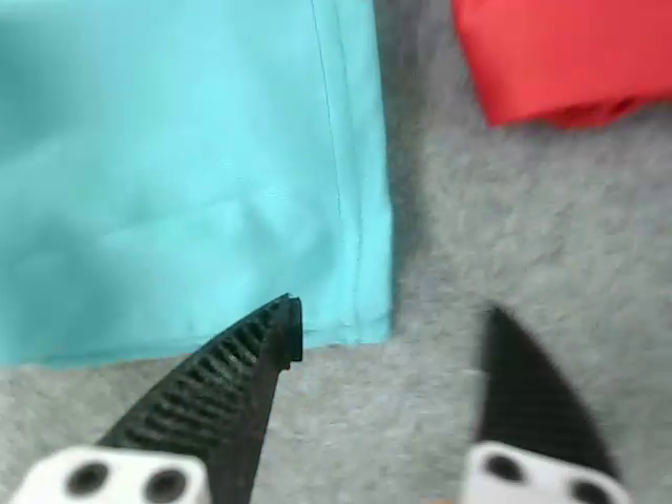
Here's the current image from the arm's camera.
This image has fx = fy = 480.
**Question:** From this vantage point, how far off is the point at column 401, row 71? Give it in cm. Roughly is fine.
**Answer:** 17

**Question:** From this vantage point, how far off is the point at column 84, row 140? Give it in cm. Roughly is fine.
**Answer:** 19

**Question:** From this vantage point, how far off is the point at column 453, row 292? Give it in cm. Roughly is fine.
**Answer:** 19

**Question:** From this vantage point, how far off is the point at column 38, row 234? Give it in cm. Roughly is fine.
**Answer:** 20

